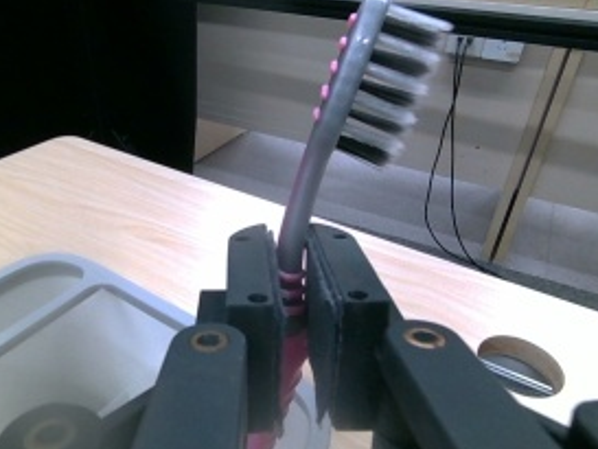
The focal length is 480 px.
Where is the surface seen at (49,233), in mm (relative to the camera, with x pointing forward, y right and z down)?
(403, -224, 8)

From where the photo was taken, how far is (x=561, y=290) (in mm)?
1480

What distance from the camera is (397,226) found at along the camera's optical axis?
1.706 m

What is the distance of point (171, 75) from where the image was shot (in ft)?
4.507

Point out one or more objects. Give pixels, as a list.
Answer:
- grey toothbrush (351,95)

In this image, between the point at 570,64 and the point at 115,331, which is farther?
the point at 570,64

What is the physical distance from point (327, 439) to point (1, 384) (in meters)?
0.122

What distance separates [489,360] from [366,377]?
0.964 ft

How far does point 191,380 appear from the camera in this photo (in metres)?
0.059

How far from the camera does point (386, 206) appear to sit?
5.732ft

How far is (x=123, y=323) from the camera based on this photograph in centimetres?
19.5

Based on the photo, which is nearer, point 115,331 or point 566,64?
point 115,331

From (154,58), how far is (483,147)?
0.977 metres

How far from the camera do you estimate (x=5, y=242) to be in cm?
38.8

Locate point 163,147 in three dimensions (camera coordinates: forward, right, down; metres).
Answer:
(1.514, -0.444, -0.249)

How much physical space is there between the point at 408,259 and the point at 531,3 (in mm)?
1061

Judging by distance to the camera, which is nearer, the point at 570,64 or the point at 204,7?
the point at 570,64

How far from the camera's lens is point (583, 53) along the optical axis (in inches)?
47.73
